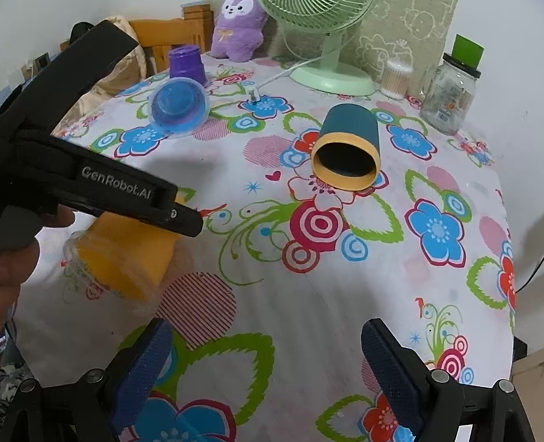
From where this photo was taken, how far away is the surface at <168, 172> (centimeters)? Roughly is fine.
approx. 27 centimetres

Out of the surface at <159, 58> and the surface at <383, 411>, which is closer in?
the surface at <383, 411>

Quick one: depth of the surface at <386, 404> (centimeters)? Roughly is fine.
approx. 13 centimetres

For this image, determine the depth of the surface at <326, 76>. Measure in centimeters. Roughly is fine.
approx. 42 centimetres

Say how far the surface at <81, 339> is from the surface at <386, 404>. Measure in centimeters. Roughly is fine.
approx. 23 centimetres

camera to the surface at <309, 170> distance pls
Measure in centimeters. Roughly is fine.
approx. 27 centimetres

